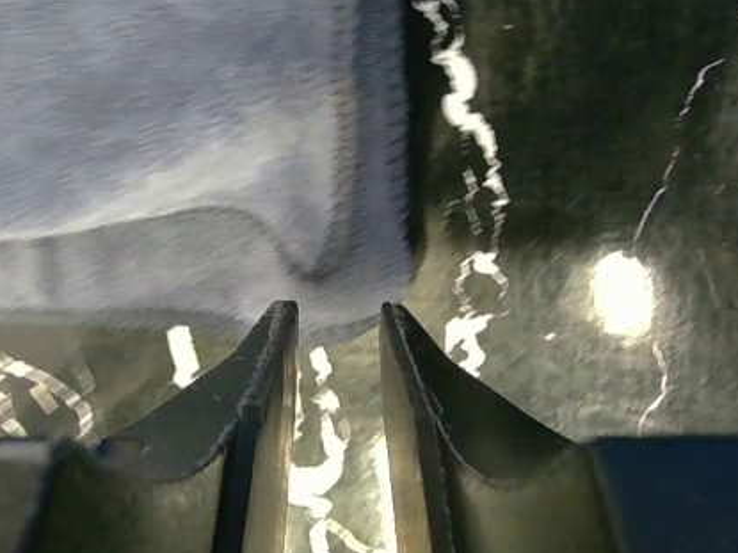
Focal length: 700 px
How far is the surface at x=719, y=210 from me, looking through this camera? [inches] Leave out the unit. 5.6
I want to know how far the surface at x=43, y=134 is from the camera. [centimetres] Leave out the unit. 18.2
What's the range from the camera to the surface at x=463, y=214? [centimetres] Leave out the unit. 16.1
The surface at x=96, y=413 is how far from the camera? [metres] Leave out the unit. 0.236
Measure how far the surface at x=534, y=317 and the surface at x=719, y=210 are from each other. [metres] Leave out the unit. 0.047
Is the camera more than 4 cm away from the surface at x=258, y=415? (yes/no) Yes.
